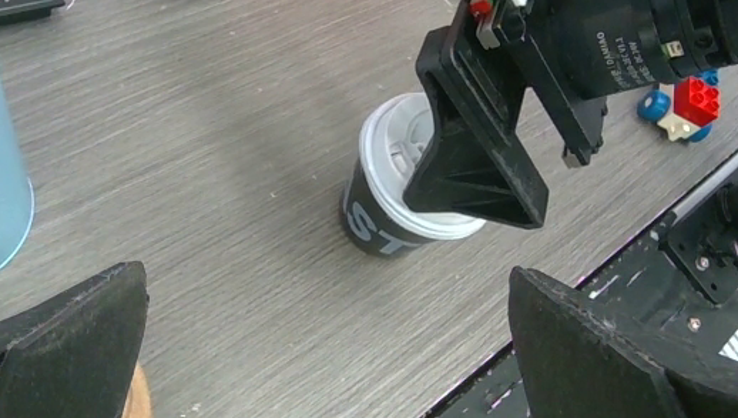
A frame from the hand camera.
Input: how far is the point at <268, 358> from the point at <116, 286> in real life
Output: approximately 26.4 centimeters
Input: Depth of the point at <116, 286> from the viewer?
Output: approximately 12.5 centimeters
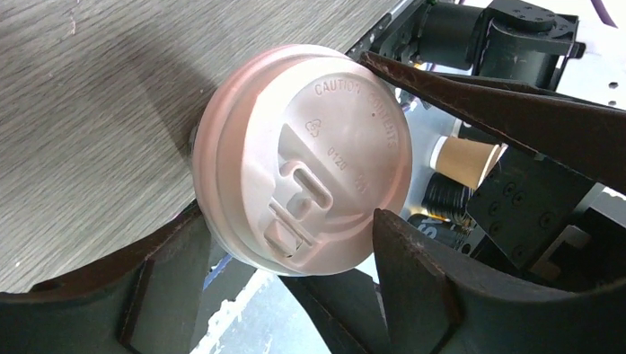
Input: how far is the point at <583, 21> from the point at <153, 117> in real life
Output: approximately 37.2 centimeters
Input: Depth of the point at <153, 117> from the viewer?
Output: approximately 18.6 centimeters
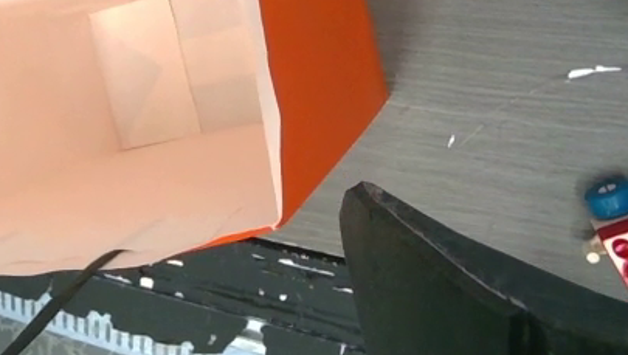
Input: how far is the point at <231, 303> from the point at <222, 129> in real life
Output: approximately 14.0 centimeters
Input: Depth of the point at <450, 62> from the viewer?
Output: approximately 44.9 centimeters
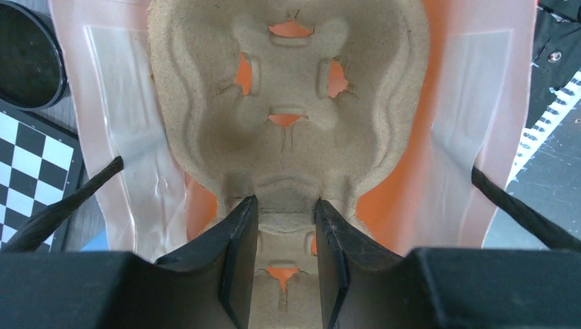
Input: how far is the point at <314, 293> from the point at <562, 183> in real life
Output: approximately 35.3 centimeters
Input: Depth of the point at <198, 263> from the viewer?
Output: approximately 6.6 centimeters
